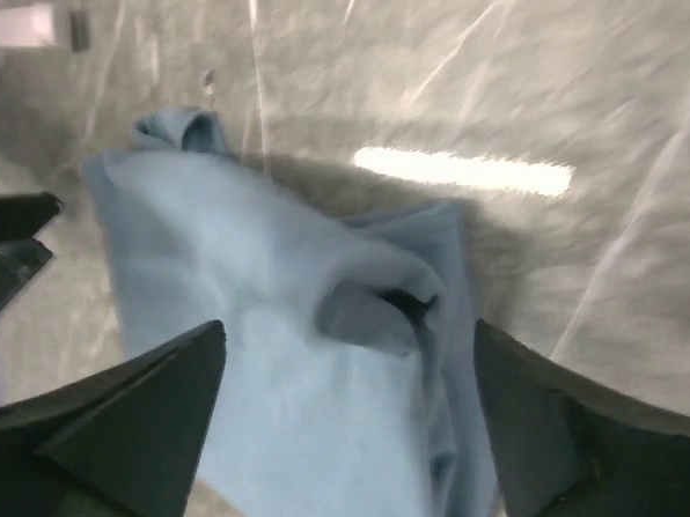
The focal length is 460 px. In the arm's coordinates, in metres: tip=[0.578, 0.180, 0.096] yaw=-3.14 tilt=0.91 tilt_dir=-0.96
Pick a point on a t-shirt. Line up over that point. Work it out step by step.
T-shirt: pixel (274, 383)
Where the gripper would land: (420, 304)
Offset right in the picture ≈ -0.088 m
Offset up in the picture ≈ -0.057 m
Picture right, in the arm's axes = (cos(yaw), sin(yaw)) = (cos(-3.14), sin(-3.14)) = (-1.000, -0.002)
Picture up, in the arm's axes = (-sin(yaw), cos(yaw)) = (0.002, -1.000)
Move = offset right × picture right + offset up × picture up = -0.088 × (-1.000, -0.002) + (-0.057) × (0.002, -1.000) = (0.088, 0.057) m
Goal = tip + move = (0.578, 0.180) + (0.088, 0.057) = (0.666, 0.237) m
Length of the move = √(0.088² + 0.057²) = 0.105 m
Lined up already (within 0.02 m)? 0.105 ≥ 0.02, so no
